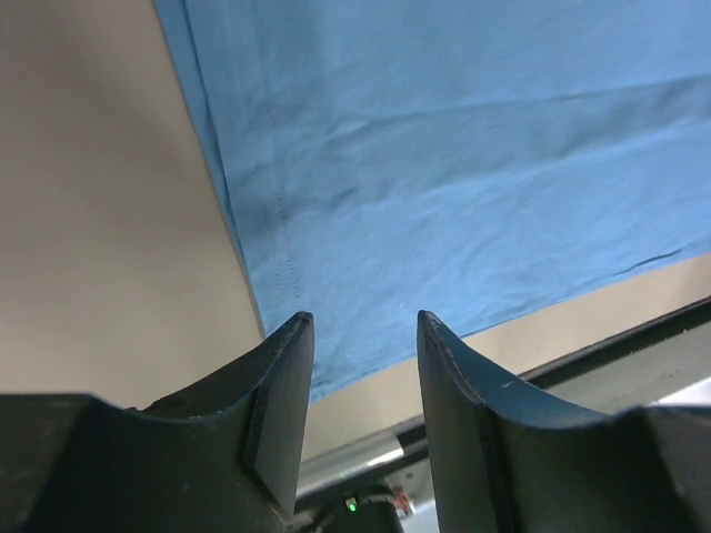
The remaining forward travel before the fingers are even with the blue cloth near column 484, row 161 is 8cm.
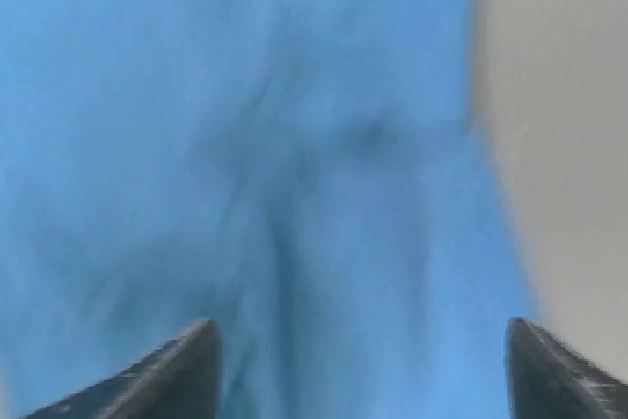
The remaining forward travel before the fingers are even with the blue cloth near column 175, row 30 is 16cm.
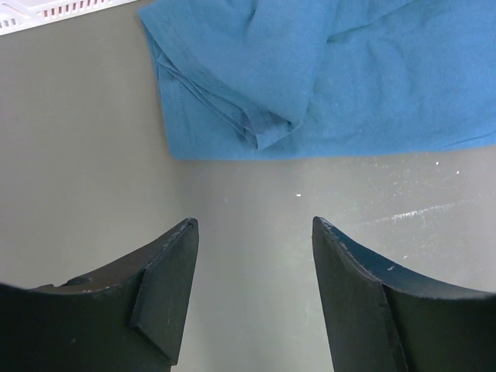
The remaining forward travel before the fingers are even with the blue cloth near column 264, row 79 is 14cm.
